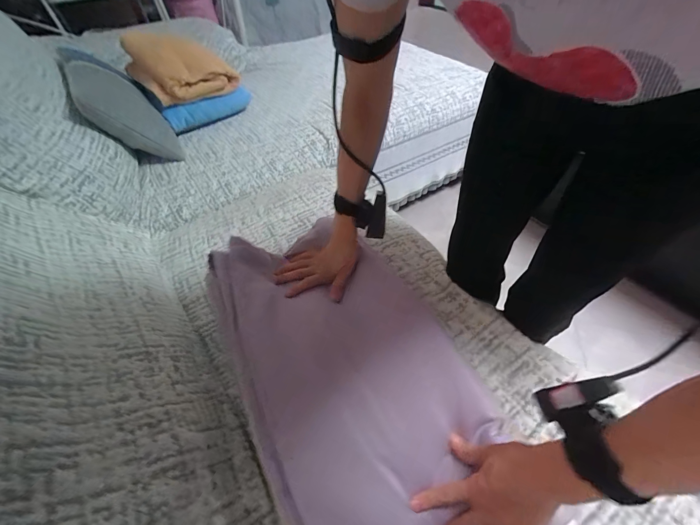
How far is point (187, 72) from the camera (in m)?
0.927
